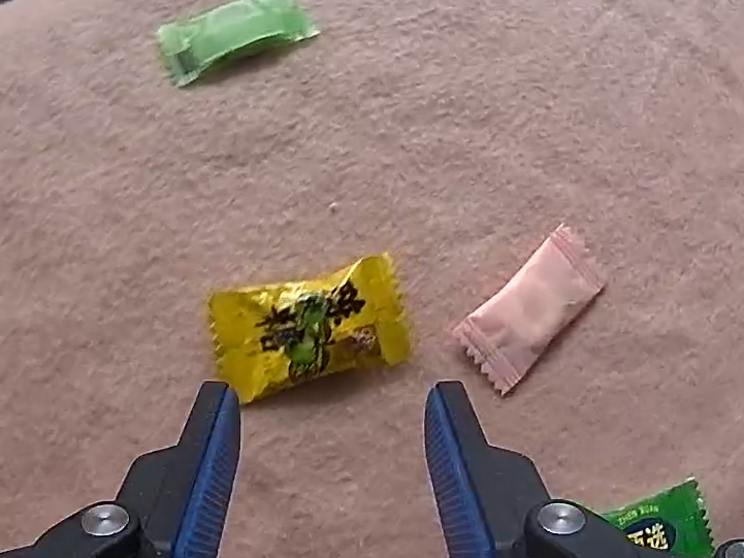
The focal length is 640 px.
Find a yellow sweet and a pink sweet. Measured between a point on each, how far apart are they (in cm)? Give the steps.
Yellow sweet: pixel (310, 327), depth ~ 15.3 cm
Pink sweet: pixel (531, 309), depth ~ 16.6 cm
Gap in the image plane ~ 6.0 cm
Depth gap = 16.6 - 15.3 = 1.3 cm
Distance = sqrt(gap in the image plane**2 + depth gap**2) = sqrt(6.0**2 + 1.3**2) = 6.1 cm
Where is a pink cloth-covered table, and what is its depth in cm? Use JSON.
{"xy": [655, 46], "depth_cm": 21.6}
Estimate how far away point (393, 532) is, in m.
0.145
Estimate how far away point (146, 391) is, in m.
0.152
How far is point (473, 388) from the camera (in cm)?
16.1
